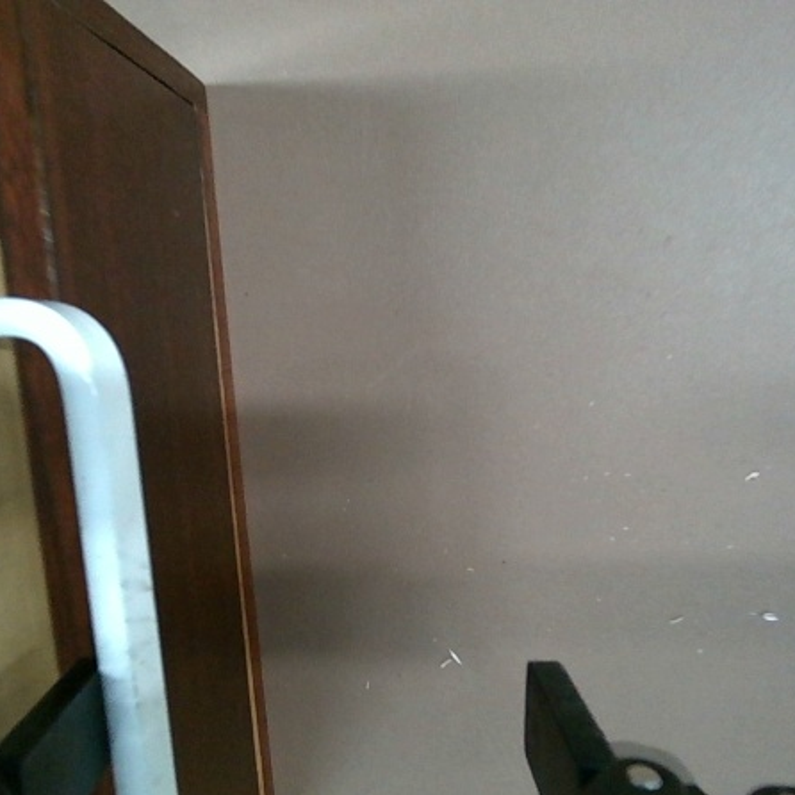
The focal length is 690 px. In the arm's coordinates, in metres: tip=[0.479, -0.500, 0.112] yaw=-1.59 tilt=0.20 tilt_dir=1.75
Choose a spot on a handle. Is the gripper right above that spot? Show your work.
Handle: pixel (81, 348)
Going straight down, the gripper lands at: (398, 550)
Offset right in the picture ≈ -0.035 m
Offset up in the picture ≈ 0.083 m
Picture right, in the arm's axes = (cos(yaw), sin(yaw)) = (cos(-1.59), sin(-1.59)) = (-0.019, -1.000)
Picture up, in the arm's axes = (-sin(yaw), cos(yaw)) = (1.000, -0.019)
Move = offset right · picture right + offset up · picture up = -0.035 · (-0.019, -1.000) + 0.083 · (1.000, -0.019) = (0.084, 0.033) m
Target = tip + move = (0.479, -0.500) + (0.084, 0.033) = (0.563, -0.467) m
Length of the move = √(0.084² + 0.033²) = 0.090 m
Lined up (within 0.02 m)? 0.090 ≥ 0.02, so no
